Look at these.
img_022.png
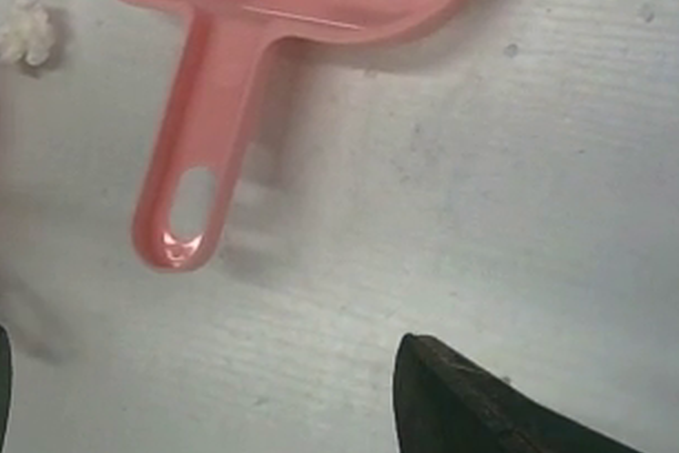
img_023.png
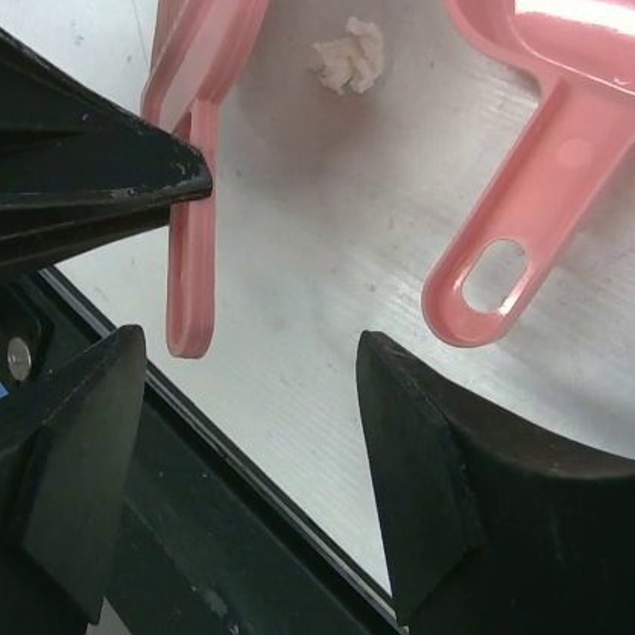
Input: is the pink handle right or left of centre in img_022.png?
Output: left
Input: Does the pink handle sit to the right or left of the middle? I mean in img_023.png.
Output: right
